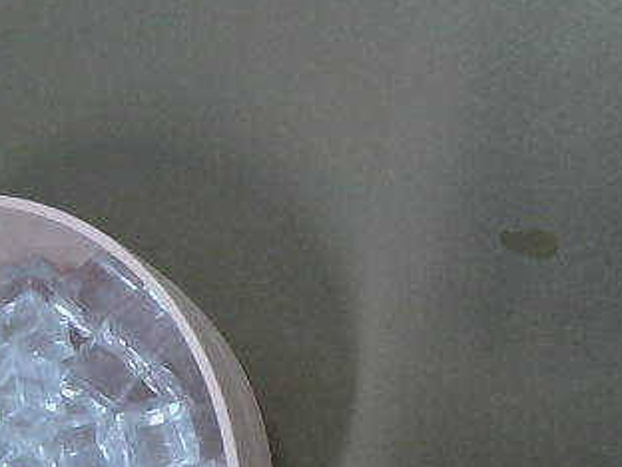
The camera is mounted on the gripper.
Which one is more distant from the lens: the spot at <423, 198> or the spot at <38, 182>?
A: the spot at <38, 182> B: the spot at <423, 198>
A
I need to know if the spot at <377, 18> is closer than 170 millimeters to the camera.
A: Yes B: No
B
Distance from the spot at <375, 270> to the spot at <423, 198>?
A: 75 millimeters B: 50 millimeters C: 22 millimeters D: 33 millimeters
D
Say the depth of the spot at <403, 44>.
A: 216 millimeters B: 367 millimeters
B
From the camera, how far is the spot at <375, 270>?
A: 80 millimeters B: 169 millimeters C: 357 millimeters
C
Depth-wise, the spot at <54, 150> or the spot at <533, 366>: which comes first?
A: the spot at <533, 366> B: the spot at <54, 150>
A
